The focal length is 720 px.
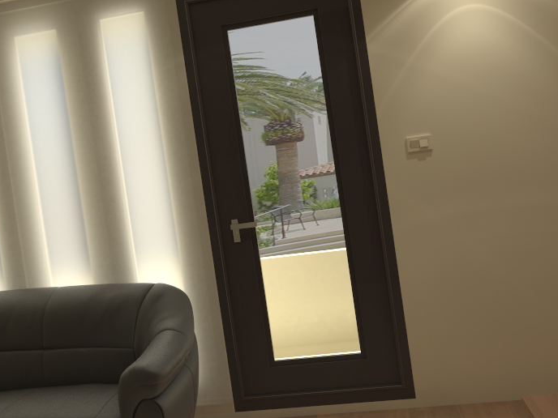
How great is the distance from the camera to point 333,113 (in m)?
3.97

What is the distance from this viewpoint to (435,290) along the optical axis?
3963 millimetres

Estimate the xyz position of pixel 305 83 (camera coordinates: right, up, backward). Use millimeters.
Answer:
(146, 698, -4003)

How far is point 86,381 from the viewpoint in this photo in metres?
3.74

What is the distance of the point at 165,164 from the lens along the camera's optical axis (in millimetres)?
4058

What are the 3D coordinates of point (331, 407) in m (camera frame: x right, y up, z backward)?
(0.29, -1.11, -4.09)

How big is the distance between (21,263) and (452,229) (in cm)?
249

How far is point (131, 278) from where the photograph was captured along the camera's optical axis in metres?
4.14

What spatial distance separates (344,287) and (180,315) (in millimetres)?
942

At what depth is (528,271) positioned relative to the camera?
3.90 meters

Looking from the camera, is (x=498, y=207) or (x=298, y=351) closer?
(x=498, y=207)

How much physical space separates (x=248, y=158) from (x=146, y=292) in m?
0.94

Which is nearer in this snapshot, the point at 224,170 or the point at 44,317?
the point at 44,317

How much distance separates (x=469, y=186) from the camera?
3898mm

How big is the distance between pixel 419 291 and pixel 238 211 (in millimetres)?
1082

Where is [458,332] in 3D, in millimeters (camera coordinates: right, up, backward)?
(959, -661, -3970)

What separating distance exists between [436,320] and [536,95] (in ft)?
4.24

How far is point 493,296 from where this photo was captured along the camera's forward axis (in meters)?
3.93

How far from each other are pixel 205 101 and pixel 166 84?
0.79 feet

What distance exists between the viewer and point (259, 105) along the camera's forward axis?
4043 millimetres

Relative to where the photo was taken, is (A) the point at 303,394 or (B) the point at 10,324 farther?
(A) the point at 303,394
